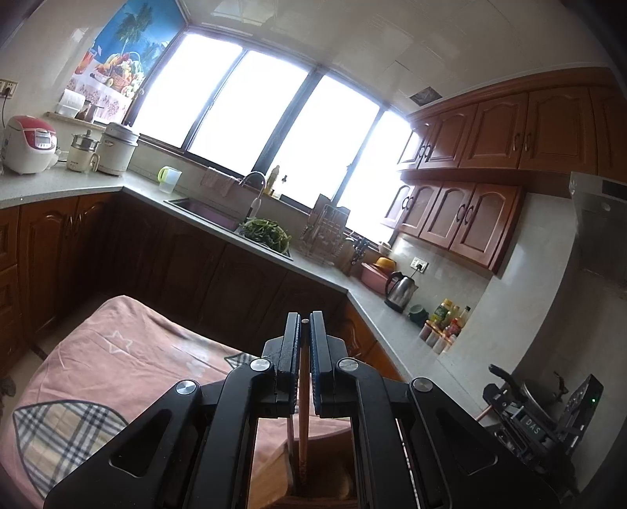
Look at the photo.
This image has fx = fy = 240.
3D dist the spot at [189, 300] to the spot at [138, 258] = 0.39 m
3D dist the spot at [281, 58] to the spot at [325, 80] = 0.44 m
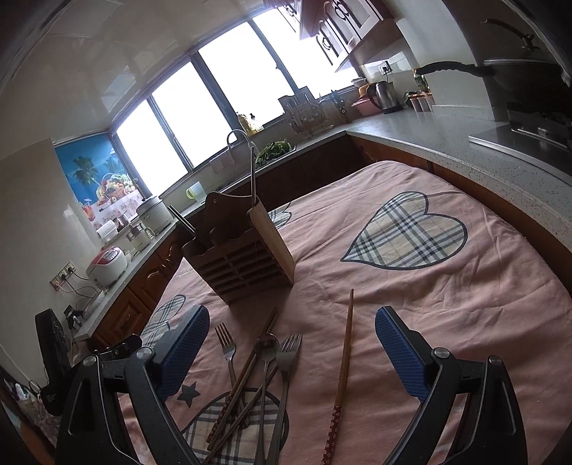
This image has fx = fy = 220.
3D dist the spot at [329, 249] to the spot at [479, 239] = 0.25 m
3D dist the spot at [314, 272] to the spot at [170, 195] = 2.23 m
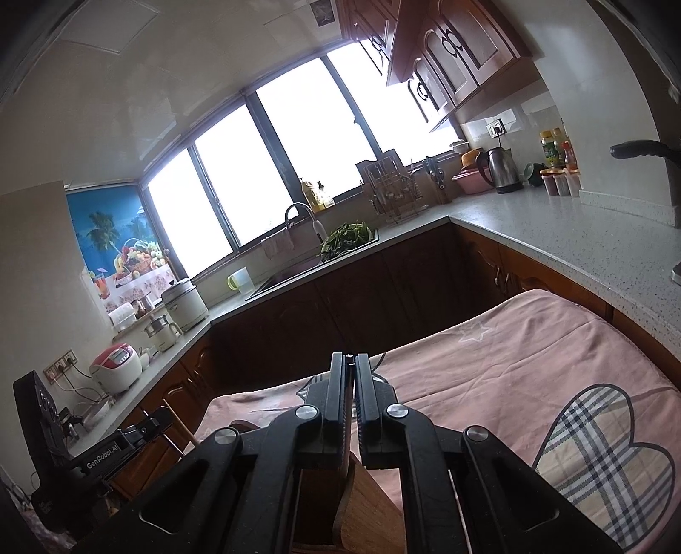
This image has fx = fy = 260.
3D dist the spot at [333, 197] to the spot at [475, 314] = 1.20 m
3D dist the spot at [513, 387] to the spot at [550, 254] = 0.30 m
